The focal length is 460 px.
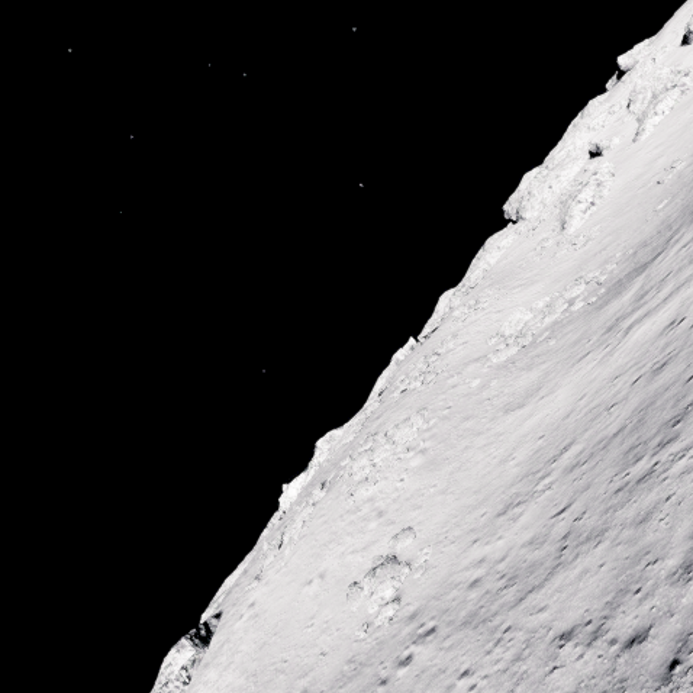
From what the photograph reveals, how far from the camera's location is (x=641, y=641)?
8.43 m

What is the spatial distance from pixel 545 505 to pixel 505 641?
194 inches

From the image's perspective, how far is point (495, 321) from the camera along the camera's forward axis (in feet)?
132

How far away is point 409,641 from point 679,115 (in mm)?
56564

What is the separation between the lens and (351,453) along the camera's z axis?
39628mm

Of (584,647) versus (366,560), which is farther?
(366,560)

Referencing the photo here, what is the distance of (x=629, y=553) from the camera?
1044 cm

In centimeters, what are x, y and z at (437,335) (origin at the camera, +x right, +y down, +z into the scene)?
(984, -125, 4972)

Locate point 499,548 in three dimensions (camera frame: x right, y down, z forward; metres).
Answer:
(5.25, 6.87, 16.05)

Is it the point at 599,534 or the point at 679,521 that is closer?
the point at 679,521

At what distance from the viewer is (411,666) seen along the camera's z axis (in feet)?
49.0

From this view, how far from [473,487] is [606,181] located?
138ft

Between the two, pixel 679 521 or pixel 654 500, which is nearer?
pixel 679 521

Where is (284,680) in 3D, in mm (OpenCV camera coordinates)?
(-2717, 14954, 21464)

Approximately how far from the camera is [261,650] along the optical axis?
25.9 m

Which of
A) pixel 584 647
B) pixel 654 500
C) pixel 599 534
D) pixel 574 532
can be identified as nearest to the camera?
pixel 584 647

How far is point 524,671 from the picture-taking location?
10.5 metres

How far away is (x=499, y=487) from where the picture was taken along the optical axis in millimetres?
19626

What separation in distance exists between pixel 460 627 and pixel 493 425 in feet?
39.9

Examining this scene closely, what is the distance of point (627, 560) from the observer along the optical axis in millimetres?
10348

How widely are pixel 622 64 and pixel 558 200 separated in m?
28.5

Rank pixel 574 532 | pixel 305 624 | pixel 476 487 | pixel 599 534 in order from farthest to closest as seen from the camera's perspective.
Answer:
1. pixel 305 624
2. pixel 476 487
3. pixel 574 532
4. pixel 599 534

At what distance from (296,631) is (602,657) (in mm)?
19053
